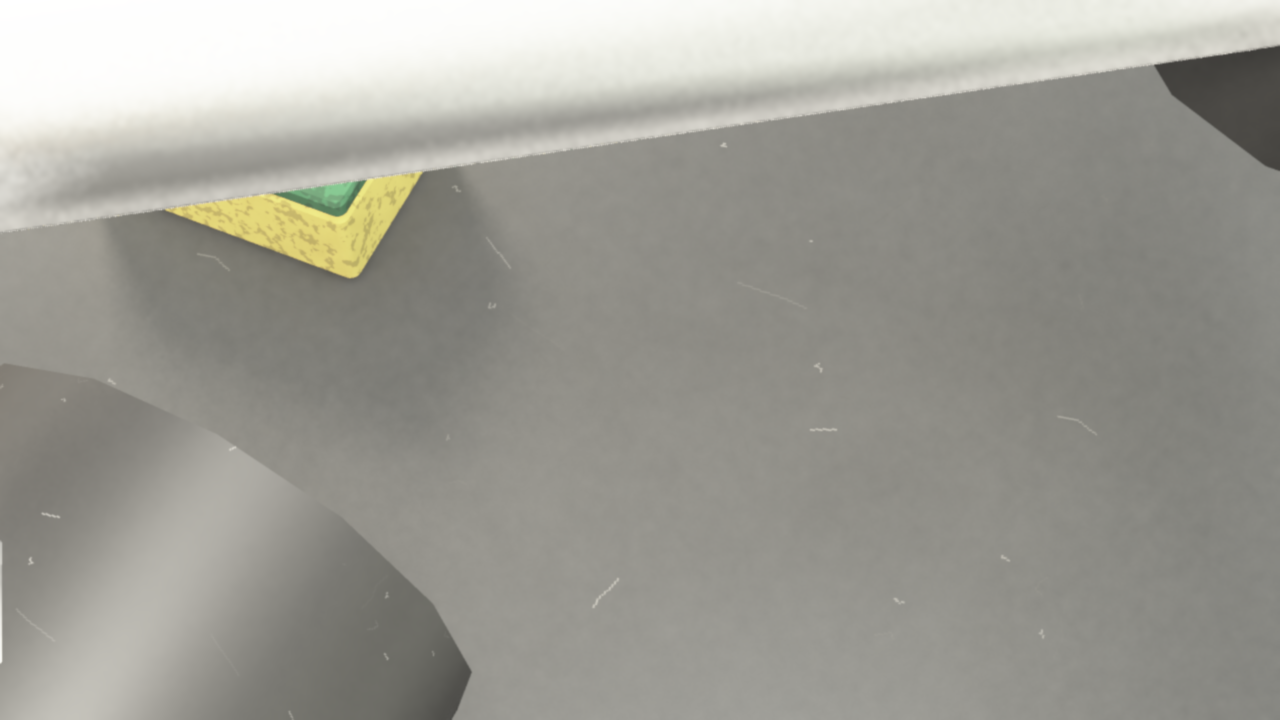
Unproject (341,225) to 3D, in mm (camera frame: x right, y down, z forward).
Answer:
(-80, -36, 527)

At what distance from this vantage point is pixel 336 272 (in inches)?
21.58

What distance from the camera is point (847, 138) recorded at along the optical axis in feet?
1.890

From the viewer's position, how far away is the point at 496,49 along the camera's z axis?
0.800 ft

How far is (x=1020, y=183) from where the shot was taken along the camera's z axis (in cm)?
56.7

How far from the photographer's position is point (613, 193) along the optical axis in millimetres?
566

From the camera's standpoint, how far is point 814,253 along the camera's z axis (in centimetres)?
55.5

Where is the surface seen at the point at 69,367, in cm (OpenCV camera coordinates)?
(-15.4, 0.2, 53.5)

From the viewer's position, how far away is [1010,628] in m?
0.494

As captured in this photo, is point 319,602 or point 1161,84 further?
point 1161,84

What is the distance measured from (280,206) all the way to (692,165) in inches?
4.71

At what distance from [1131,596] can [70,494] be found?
12.21 inches

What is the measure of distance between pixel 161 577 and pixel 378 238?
0.978ft

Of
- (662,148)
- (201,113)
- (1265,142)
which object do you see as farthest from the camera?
(662,148)

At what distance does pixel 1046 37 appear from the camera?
0.898ft

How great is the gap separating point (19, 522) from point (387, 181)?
28.9cm

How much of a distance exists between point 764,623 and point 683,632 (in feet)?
0.067

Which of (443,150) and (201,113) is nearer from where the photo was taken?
(201,113)

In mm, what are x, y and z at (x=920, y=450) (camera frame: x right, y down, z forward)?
(74, 24, 521)

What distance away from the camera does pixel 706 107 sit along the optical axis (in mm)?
266

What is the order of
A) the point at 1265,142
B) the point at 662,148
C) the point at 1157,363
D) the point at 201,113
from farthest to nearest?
the point at 662,148
the point at 1157,363
the point at 1265,142
the point at 201,113

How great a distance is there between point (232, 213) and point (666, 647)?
0.172 m

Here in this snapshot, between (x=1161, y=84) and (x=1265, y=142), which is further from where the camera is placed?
(x=1161, y=84)
